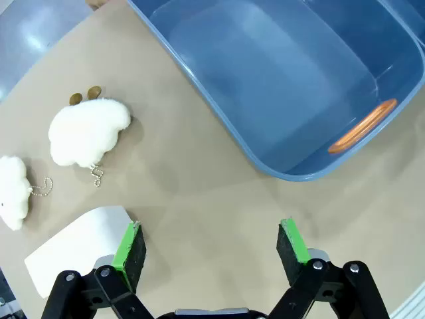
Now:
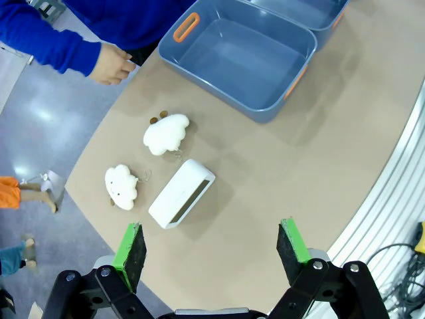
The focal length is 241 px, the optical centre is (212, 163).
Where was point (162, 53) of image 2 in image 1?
out of view
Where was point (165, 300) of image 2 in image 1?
out of view
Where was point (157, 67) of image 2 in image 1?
[120, 14]
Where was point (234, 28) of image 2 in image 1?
out of view
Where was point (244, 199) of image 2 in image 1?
[184, 294]
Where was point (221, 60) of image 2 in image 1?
[229, 27]
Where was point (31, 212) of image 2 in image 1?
out of view
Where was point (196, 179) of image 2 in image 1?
[97, 254]
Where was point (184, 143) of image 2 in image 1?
[111, 157]
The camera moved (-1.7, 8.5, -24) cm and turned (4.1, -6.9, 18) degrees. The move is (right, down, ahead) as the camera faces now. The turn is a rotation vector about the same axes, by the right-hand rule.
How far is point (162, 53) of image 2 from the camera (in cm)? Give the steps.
Same point in image 1: out of view, so can't triangulate
Depth ≈ 46.4 cm
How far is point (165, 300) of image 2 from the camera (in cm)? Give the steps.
Same point in image 1: out of view, so can't triangulate
Depth ≈ 47.7 cm
